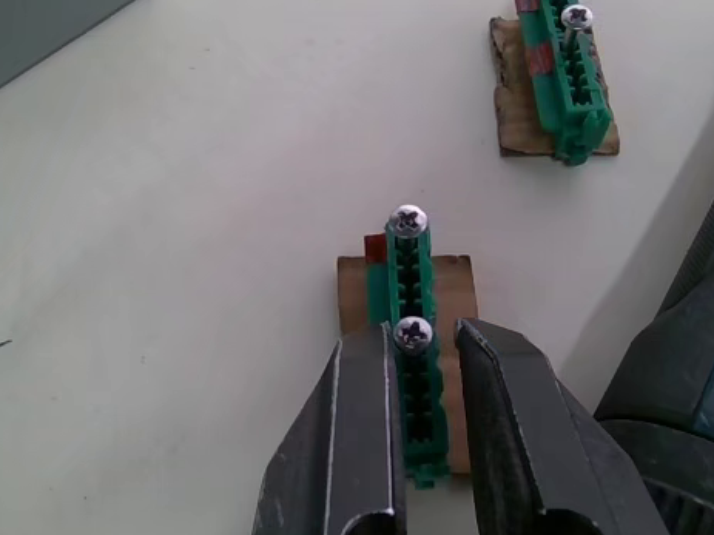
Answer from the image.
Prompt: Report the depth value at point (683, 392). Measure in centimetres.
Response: about 8.5 centimeters

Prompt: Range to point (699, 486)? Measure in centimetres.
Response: about 7.8 centimeters

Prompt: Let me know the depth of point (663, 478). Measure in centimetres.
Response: about 8.0 centimeters

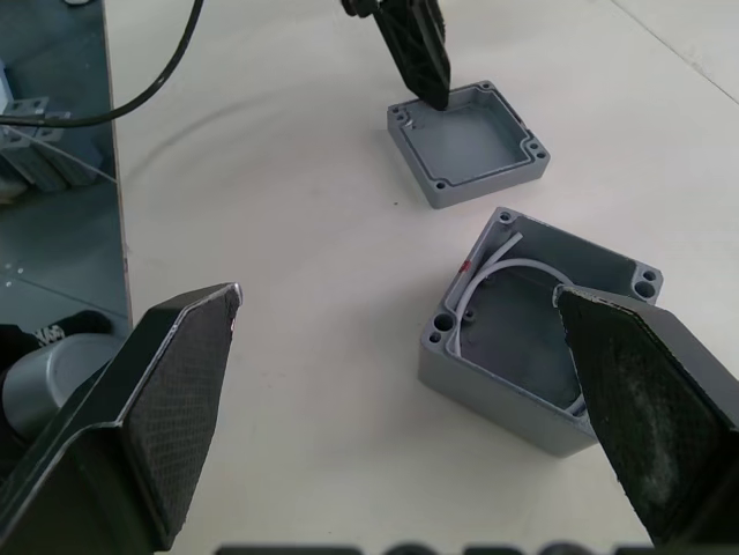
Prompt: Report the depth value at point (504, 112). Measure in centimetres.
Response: about 27.2 centimeters

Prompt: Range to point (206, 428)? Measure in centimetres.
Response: about 8.2 centimeters

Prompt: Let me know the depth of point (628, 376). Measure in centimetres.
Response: about 7.5 centimeters

